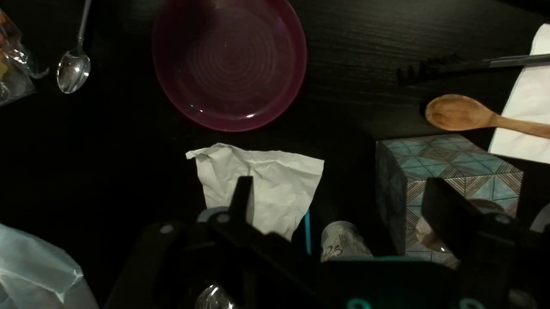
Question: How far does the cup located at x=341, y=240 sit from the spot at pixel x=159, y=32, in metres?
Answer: approx 0.351 metres

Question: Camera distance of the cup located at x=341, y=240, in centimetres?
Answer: Looks like 42.3 centimetres.

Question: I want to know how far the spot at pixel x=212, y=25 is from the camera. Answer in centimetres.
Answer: Depth: 38.8 centimetres.

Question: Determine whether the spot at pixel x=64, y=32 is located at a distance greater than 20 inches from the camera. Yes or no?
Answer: No.

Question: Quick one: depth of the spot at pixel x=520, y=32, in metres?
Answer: Somewhere near 0.377 metres.

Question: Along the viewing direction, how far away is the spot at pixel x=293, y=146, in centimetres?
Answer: Approximately 44.0 centimetres.

